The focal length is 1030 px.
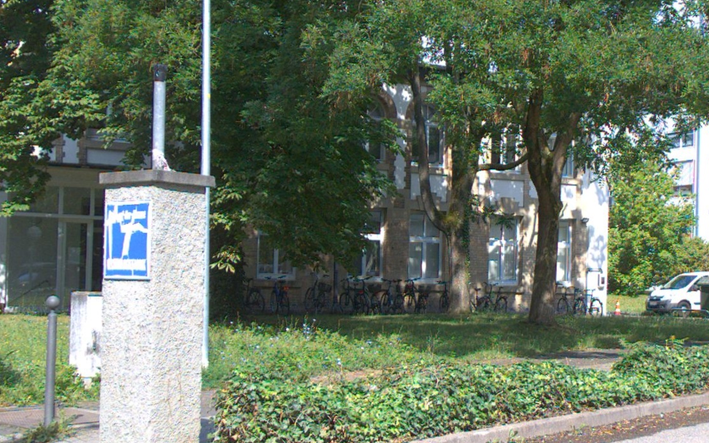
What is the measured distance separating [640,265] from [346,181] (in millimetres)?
34996

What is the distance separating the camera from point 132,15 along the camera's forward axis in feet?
54.3

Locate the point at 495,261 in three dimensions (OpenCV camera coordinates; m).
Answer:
(4.90, 1.32, 35.66)

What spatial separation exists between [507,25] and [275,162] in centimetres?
650

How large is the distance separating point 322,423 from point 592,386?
3.52 meters

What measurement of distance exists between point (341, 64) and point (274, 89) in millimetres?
2848

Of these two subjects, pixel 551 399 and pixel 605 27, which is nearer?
pixel 551 399

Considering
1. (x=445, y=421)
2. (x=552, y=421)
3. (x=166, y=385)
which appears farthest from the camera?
(x=552, y=421)

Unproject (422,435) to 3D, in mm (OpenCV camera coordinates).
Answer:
(517, 1550, 7785)

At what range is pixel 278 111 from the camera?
62.1ft

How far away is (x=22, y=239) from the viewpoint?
29760mm

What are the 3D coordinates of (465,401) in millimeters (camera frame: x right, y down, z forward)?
(905, 1395, 8338)

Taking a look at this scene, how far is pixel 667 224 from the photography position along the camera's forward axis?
50498mm

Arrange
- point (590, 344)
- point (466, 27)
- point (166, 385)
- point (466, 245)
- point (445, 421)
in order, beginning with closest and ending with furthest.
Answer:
point (166, 385)
point (445, 421)
point (466, 27)
point (590, 344)
point (466, 245)

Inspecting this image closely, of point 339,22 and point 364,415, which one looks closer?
point 364,415

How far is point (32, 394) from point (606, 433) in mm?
5520

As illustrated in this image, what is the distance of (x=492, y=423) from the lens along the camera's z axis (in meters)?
8.41

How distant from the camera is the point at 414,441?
7.62 meters

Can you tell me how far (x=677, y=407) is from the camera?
35.2 ft

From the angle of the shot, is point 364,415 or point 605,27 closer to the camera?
point 364,415

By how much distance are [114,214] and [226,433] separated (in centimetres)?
2298

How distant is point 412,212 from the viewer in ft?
111

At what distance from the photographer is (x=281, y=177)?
1784cm
